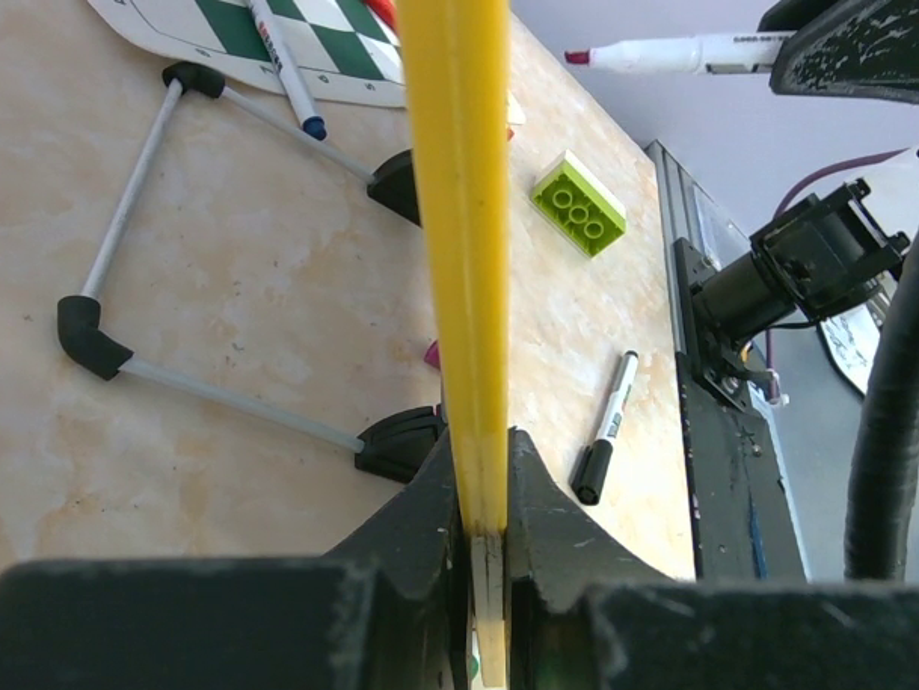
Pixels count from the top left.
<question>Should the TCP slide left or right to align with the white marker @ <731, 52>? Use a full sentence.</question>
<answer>Compared with the jaws, the white marker @ <731, 52> is off to the right.</answer>
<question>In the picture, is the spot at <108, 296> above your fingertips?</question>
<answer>Yes.</answer>
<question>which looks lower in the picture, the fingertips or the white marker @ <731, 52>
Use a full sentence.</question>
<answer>The fingertips are lower in the picture.</answer>
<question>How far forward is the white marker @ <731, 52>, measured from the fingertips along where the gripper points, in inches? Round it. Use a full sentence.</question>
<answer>The axial distance from the jaws to the white marker @ <731, 52> is 4 in.</answer>
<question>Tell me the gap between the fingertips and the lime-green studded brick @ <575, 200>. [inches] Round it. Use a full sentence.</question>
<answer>The gap between the jaw tips and the lime-green studded brick @ <575, 200> is about 14 in.</answer>
